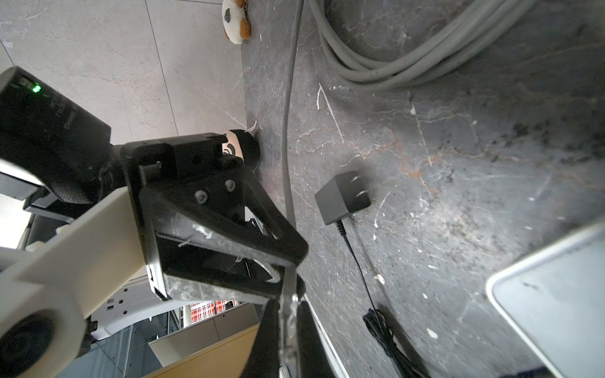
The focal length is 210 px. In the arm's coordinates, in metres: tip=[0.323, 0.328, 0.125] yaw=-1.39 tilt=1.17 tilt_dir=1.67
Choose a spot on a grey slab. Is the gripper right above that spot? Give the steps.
Grey slab: at (482, 168)
Where the gripper would land: (446, 245)
Gap right in the image ~ 0.006 m
Gap up in the image ~ 0.050 m
Image right, in the arm's axes = (cos(yaw), sin(yaw)) = (cos(-1.39), sin(-1.39)) = (0.180, -0.984)
Image up, in the arm's axes = (-sin(yaw), cos(yaw)) = (0.984, 0.180)
Move = gap right * image right + gap up * image up = 0.006 * (0.180, -0.984) + 0.050 * (0.984, 0.180) = (0.050, 0.003) m
New position = tip + move = (0.323, 0.328) + (0.050, 0.003) = (0.373, 0.331) m
Length of the move = sqrt(0.050**2 + 0.003**2) = 0.050 m
Lined up (within 0.02 m)? 0.050 >= 0.02, so no
